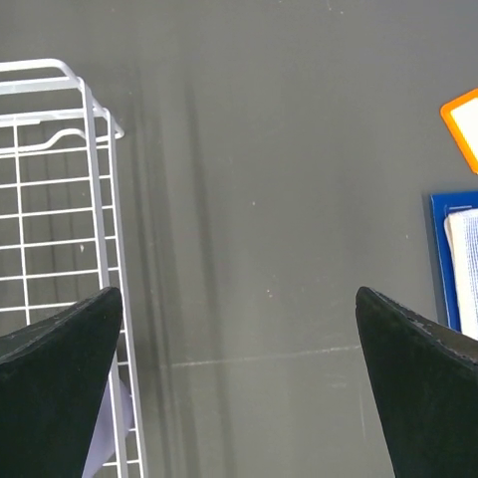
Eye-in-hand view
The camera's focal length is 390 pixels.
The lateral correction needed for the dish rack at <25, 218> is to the left.
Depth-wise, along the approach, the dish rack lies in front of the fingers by 6.9 inches.
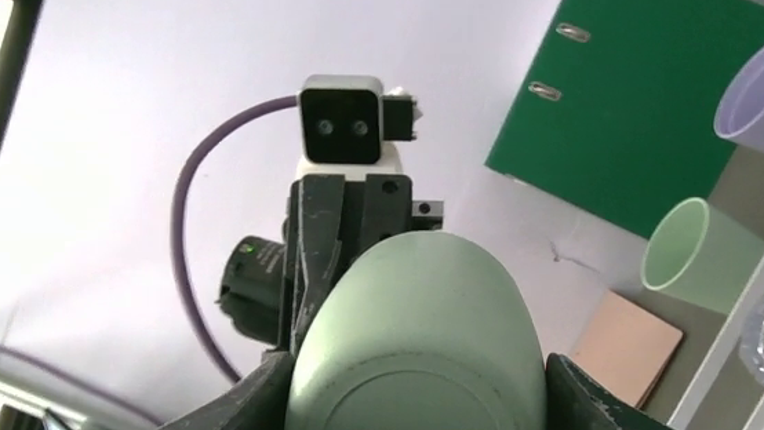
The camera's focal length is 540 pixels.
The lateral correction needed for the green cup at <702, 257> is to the right.
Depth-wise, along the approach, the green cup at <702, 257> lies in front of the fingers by 8.4 inches.
